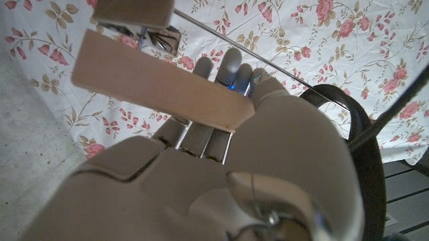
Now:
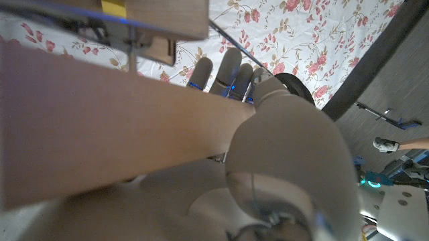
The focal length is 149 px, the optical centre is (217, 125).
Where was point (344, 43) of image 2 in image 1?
[428, 49]
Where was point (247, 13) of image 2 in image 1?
[296, 52]
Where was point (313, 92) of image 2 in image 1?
[397, 113]
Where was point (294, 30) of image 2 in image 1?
[354, 53]
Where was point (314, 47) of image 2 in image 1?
[386, 63]
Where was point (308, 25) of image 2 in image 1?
[372, 43]
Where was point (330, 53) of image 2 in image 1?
[410, 64]
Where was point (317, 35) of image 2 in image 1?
[386, 50]
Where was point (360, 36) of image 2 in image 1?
out of view
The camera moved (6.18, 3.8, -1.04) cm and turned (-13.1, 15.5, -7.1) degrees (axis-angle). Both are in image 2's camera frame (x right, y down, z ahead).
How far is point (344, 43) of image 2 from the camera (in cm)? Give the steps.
In image 1: (428, 49)
Lens distortion: small, but non-square pixels can throw off triangulation
Estimated depth ≈ 72.5 cm
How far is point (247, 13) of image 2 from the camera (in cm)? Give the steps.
In image 1: (296, 52)
Lens distortion: small, but non-square pixels can throw off triangulation
Estimated depth ≈ 50.0 cm
